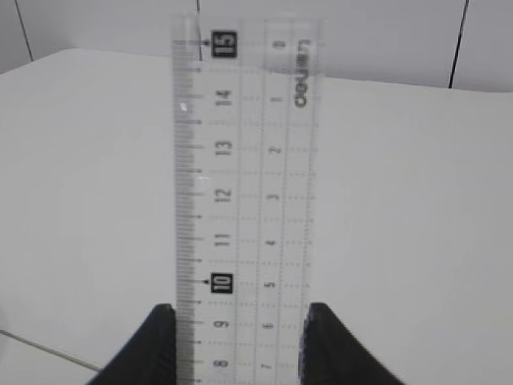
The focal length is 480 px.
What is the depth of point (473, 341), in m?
0.30
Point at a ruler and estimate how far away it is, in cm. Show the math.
Location: (245, 74)
Edge pixels: (177, 244), (311, 244)
Apparent span = 311 - 177 = 134 px
True span: about 3.1 cm
Depth = focal length * true span / apparent span = 480 * 3.1 / 134 = 11.1 cm
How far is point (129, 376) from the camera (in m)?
0.08
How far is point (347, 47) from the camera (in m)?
0.72
